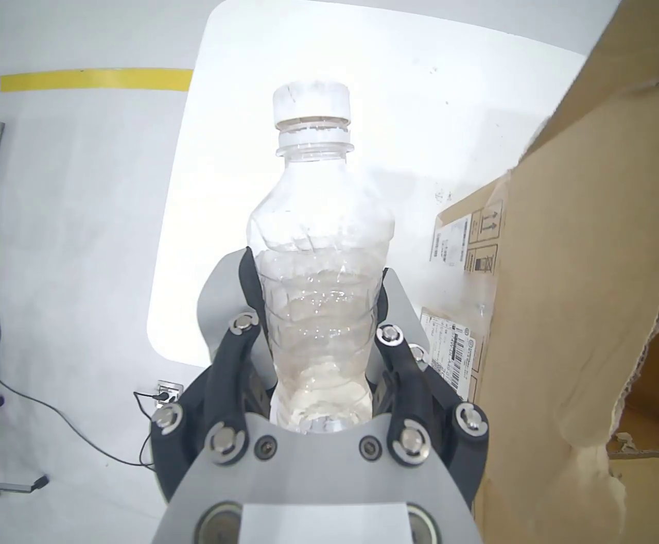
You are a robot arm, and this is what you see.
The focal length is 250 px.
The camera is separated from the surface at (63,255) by 100.4 cm.
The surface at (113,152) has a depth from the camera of 100.1 cm.
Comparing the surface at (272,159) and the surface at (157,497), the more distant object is the surface at (157,497).
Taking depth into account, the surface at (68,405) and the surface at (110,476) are 37.2 cm apart.
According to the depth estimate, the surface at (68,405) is 100.2 cm from the camera.
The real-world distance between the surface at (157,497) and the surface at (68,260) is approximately 111.2 cm.
